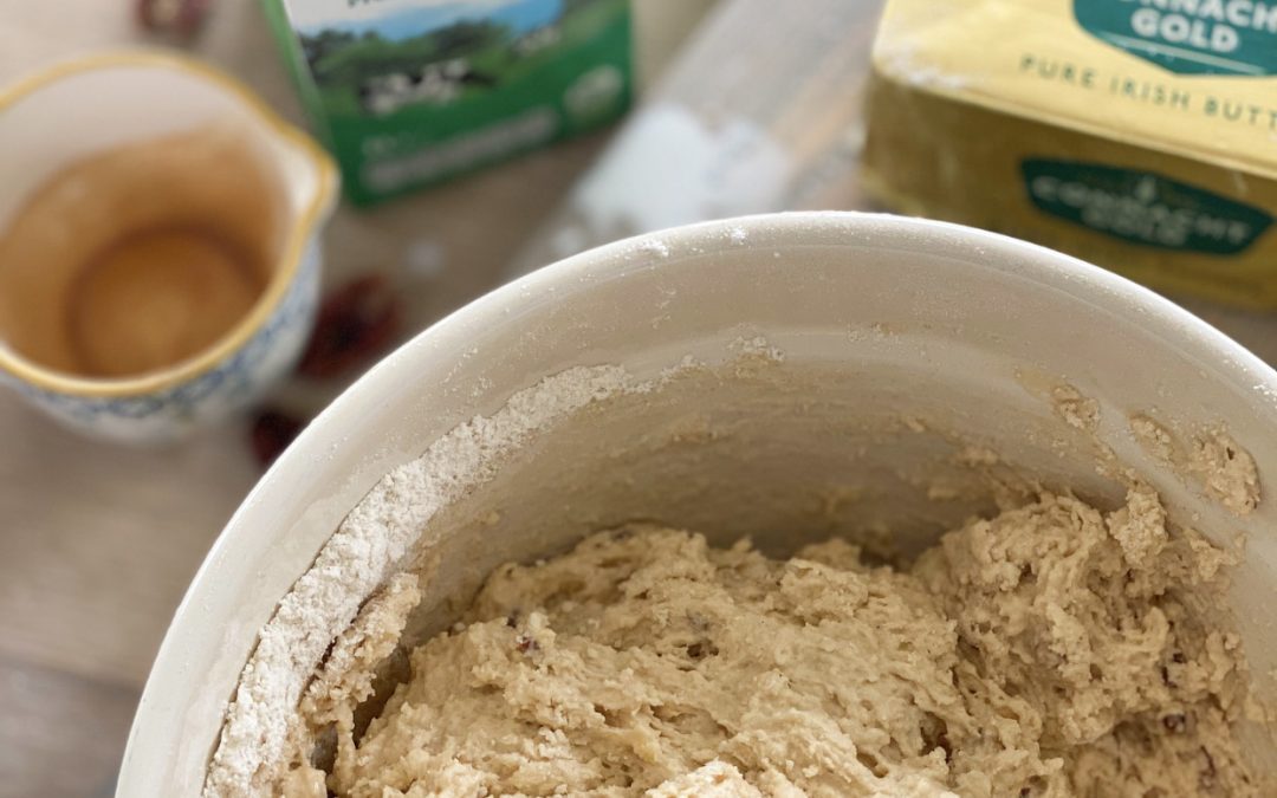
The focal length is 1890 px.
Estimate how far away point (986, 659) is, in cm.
37.4
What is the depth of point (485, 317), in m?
0.34
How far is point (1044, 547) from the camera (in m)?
0.37
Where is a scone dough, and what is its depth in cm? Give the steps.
Position in the image: (829, 673)
Opposite edges: (292, 772), (1235, 642)
Size in the image = sqrt((1235 - 292)^2 + (772 - 642)^2) = 952 px
Actual size: about 18.5 cm
Depth = focal length * actual size / size in the image = 1890 * 18.5 / 952 = 36.7 cm
